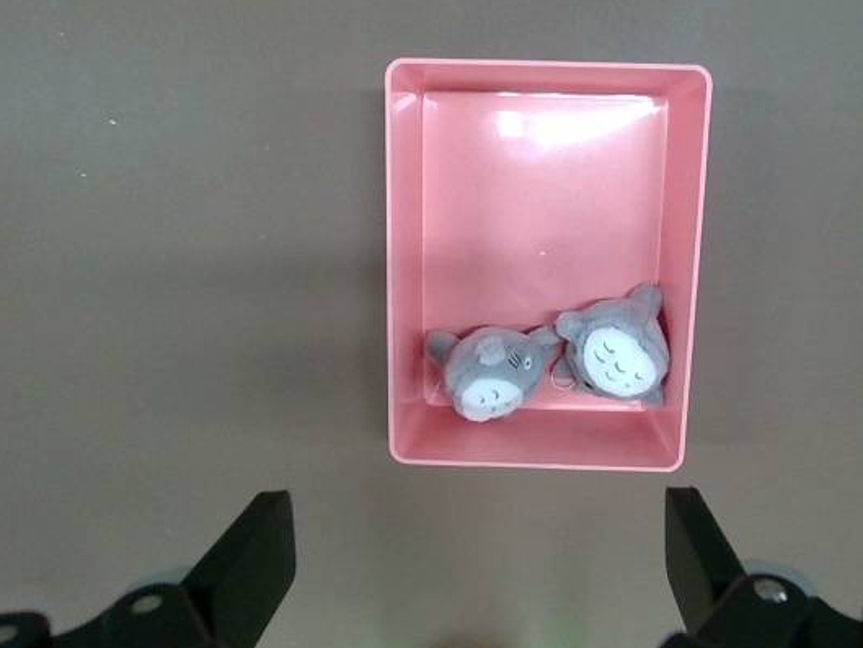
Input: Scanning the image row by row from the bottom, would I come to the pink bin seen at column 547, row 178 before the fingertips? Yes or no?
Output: no
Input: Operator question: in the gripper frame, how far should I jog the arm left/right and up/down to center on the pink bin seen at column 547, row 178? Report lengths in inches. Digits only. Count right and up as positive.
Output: 1.5, 3.7
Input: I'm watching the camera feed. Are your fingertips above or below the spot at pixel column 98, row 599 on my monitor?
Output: above
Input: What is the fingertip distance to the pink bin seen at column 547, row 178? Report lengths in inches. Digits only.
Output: 17.1
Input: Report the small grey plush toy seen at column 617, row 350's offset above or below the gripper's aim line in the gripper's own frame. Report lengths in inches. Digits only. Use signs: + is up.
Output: -1.9
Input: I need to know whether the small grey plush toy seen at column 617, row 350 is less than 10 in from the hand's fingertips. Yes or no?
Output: no
